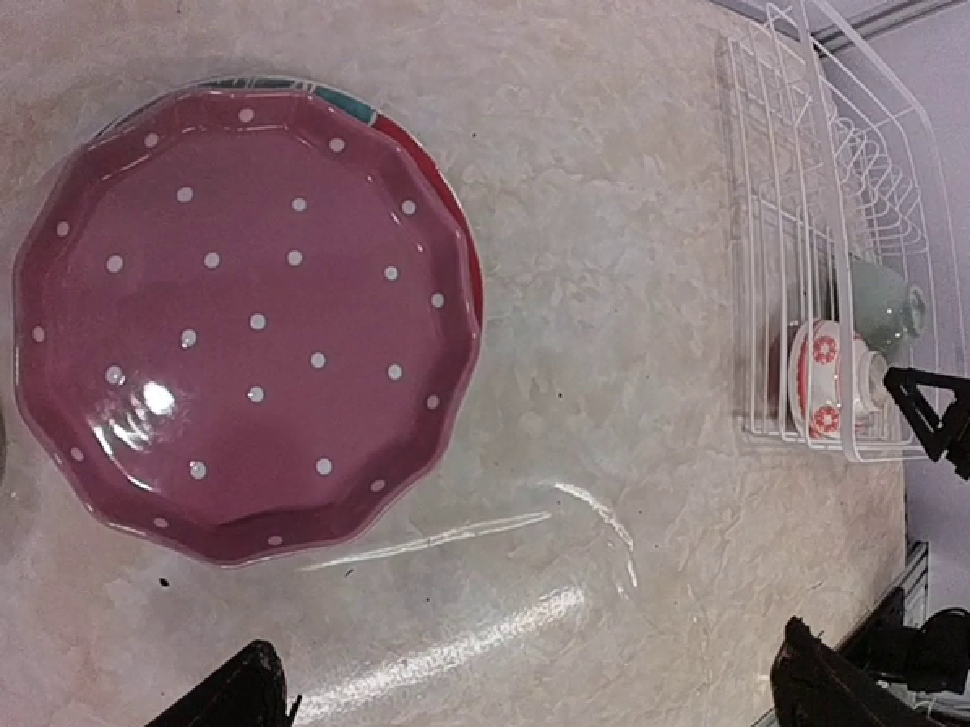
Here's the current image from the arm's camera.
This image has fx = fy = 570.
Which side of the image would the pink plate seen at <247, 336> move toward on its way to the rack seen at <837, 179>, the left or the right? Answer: right
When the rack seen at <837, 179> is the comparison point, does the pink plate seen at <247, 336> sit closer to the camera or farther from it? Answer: closer
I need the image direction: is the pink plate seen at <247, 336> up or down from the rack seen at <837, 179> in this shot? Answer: down
